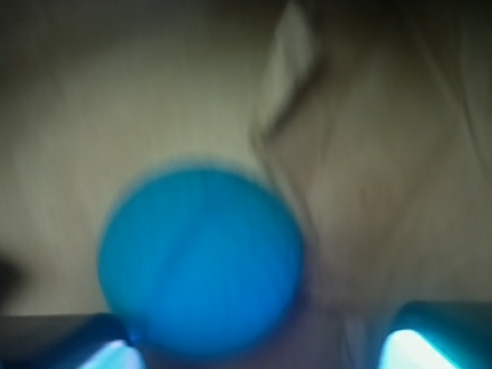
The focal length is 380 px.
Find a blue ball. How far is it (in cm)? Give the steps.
Position in the image: (233, 287)
Opposite edges: (170, 350), (231, 171)
Apparent size = sqrt((231 - 170)**2 + (350 - 171)**2) = 189 px
Physical size ~ 3.3 cm
Distance from the camera = focal length * physical size / apparent size = 380 * 3.3 / 189 = 6.6 cm
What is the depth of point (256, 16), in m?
0.10
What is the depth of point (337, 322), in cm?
9.0
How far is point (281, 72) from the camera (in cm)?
7.6
